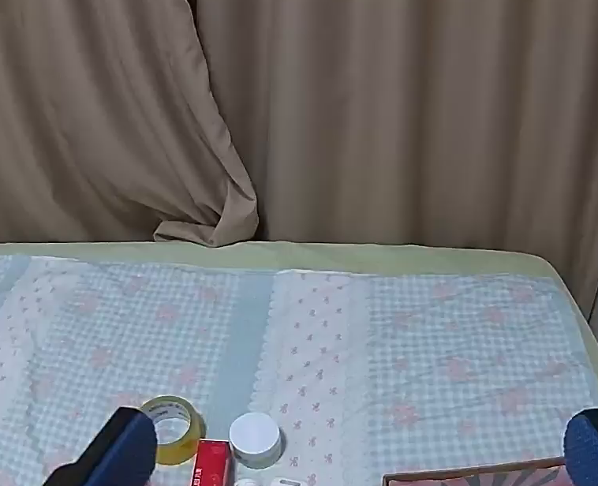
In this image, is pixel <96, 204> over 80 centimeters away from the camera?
Yes
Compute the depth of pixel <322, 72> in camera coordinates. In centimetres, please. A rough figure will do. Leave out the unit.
89
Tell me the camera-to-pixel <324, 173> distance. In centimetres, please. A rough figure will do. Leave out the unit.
101
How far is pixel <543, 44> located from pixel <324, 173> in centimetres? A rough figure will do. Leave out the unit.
53
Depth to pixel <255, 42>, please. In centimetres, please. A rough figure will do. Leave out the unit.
90
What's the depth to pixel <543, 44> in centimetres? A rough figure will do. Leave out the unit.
80
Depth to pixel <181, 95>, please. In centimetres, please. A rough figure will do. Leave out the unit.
88
